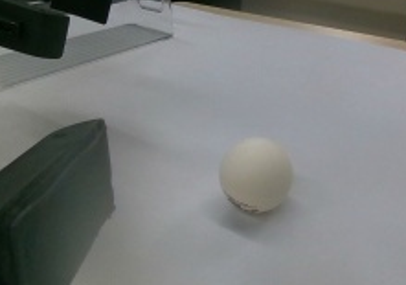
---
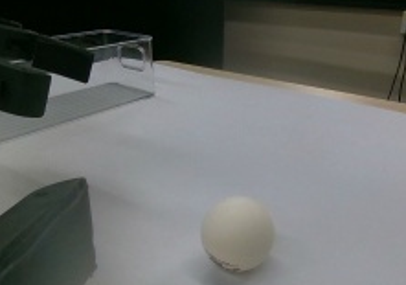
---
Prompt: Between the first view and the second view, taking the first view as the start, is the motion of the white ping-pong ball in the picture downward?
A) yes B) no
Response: A

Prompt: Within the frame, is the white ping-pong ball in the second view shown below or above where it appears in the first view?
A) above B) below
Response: B

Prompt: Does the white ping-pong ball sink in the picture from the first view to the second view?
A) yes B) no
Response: A

